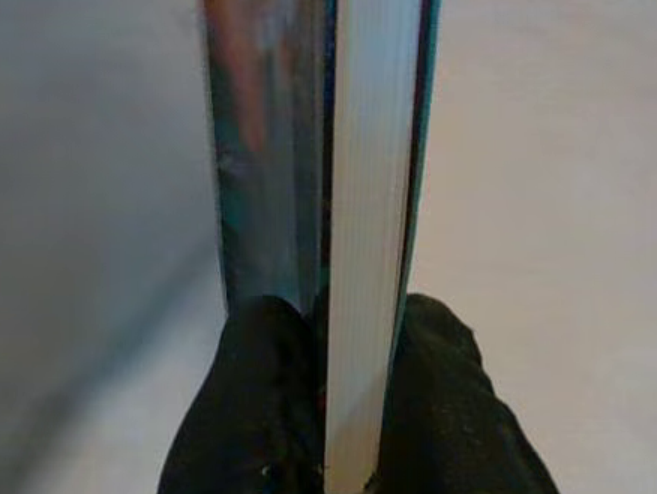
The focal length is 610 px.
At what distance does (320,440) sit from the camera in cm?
6.9

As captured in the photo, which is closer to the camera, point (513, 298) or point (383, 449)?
point (383, 449)

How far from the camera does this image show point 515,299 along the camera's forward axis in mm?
404

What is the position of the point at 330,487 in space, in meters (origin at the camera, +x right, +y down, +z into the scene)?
(0.000, 0.028, 0.070)

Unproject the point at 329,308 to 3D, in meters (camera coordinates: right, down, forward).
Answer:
(0.000, 0.007, 0.064)

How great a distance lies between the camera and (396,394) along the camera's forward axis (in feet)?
0.226

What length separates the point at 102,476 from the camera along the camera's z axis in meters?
0.282

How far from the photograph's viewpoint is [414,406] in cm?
6.6

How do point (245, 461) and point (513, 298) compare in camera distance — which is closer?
point (245, 461)

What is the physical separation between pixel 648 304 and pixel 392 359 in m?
0.395

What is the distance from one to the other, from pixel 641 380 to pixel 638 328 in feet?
0.151

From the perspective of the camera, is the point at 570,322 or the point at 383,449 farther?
the point at 570,322

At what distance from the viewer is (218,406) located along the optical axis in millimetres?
65

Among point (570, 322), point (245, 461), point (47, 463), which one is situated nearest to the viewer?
point (245, 461)

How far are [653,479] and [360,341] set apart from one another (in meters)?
0.300

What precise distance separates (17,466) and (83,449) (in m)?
0.031

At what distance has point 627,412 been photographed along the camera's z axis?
33.5cm

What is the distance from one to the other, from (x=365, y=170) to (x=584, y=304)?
381mm

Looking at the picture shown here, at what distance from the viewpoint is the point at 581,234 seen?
1.534 ft

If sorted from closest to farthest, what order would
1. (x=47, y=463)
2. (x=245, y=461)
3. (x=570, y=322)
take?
1. (x=245, y=461)
2. (x=47, y=463)
3. (x=570, y=322)

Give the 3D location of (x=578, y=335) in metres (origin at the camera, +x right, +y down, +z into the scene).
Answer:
(0.151, 0.054, 0.380)

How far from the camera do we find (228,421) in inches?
2.46
